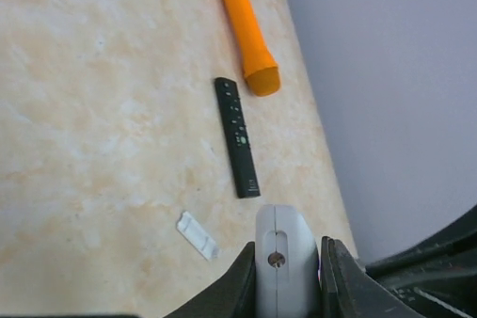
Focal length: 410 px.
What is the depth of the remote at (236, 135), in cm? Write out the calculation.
Actual size ≈ 15.0 cm
Endpoints: (224, 78), (249, 196)
Size in pixels = √((249 − 224)² + (196 − 78)²) = 121 px
Distance = focal length × actual size / size in pixels = 410 × 15.0 / 121 = 50.8 cm
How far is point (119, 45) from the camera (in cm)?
37.8
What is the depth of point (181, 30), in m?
0.467
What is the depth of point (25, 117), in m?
0.285
